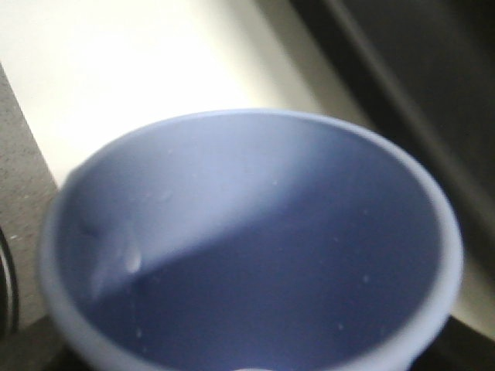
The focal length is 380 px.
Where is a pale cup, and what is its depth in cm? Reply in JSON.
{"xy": [247, 247], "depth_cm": 12.7}
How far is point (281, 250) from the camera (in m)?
0.126
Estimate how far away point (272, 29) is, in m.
0.312
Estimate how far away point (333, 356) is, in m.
0.116
